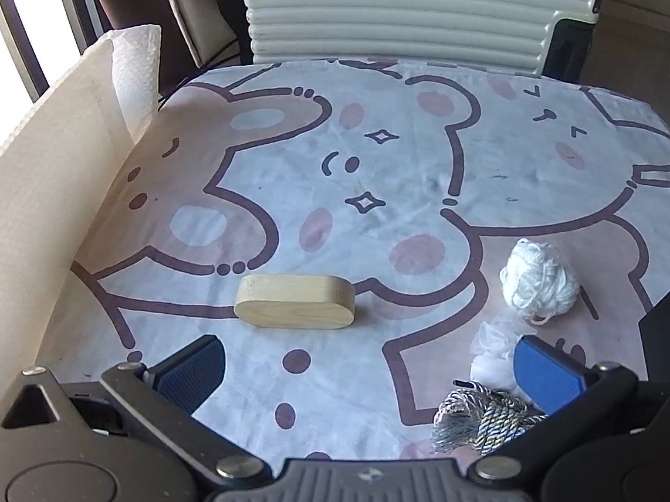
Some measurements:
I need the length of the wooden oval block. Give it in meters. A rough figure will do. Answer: 0.09 metres.
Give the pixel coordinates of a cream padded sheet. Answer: <19, 209>
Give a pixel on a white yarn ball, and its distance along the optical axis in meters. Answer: <539, 288>, 0.31 metres
